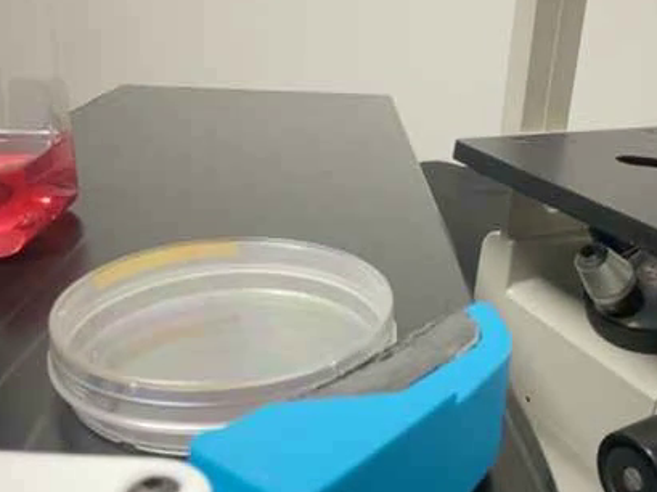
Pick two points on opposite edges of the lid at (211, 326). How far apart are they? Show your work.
Real size ≈ 9.7 cm
Opposite edges: (64, 399), (353, 256)
Size in pixels = sqrt((353 - 64)^2 + (399 - 256)^2) = 322 px
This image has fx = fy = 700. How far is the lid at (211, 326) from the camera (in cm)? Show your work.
Distance = focal length * real size / size in pixels = 700 * 9.7 / 322 = 21.1 cm
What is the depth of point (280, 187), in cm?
37.3
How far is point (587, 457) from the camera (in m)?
0.367
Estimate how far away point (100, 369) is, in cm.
16.5
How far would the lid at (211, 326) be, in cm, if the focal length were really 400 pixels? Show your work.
Distance = focal length * real size / size in pixels = 400 * 9.7 / 322 = 12.0 cm
